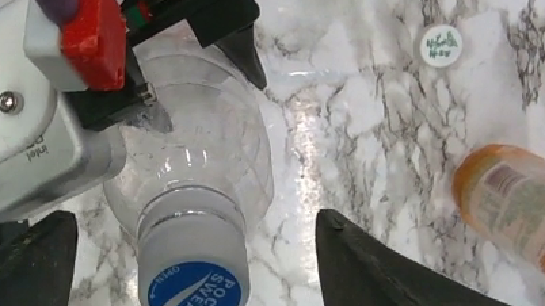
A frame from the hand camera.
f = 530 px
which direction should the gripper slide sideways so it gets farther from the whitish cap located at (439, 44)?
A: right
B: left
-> B
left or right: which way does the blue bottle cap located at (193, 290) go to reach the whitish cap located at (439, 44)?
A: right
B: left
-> A
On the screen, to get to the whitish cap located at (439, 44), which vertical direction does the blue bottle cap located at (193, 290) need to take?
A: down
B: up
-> B
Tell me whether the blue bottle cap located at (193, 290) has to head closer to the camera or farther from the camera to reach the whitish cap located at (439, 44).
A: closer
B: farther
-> B
